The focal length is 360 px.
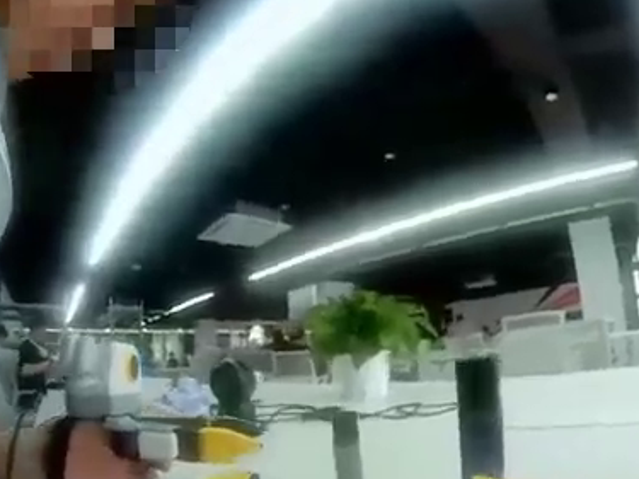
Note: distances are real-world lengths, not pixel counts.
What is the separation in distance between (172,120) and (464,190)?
297.7cm

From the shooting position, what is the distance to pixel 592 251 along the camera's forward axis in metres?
3.889

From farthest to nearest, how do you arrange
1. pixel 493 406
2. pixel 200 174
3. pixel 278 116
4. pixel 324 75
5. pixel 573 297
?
pixel 573 297
pixel 200 174
pixel 278 116
pixel 324 75
pixel 493 406

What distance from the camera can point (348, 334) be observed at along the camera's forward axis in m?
0.927

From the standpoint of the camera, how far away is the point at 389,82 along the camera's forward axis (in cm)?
243.9

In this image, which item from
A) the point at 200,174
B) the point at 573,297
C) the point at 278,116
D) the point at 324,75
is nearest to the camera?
the point at 324,75

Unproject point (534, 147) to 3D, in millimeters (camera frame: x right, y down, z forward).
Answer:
(1977, -971, 2939)

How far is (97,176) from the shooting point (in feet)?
10.119

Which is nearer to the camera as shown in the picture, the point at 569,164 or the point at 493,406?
the point at 493,406

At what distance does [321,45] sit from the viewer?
6.964ft

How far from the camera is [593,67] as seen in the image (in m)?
1.892

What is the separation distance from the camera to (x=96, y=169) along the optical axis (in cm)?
298.4

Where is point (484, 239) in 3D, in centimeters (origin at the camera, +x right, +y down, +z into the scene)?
(226.7, -5.5, 464.0)

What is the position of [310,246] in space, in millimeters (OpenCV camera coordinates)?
(-117, 92, 5001)

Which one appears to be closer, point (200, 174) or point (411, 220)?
point (200, 174)

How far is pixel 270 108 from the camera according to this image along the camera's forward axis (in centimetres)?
266.4

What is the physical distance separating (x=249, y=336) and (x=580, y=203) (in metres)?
4.975

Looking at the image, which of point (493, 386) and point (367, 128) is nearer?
point (493, 386)

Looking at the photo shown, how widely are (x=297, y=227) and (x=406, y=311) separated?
143.98 inches

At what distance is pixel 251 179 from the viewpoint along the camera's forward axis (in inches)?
139.60

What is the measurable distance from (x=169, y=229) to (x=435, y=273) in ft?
12.209

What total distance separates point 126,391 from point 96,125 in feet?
9.891

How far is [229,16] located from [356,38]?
2.650ft
